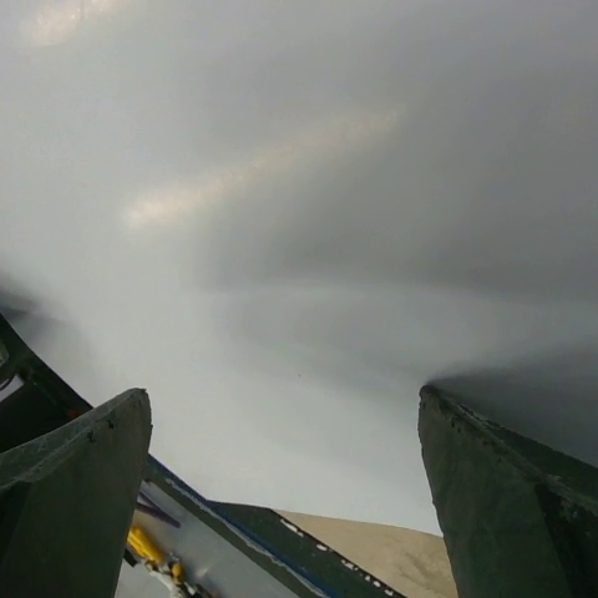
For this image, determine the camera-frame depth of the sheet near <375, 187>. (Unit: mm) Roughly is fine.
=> Around 116 mm.
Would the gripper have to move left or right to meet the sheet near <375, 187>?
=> Right.
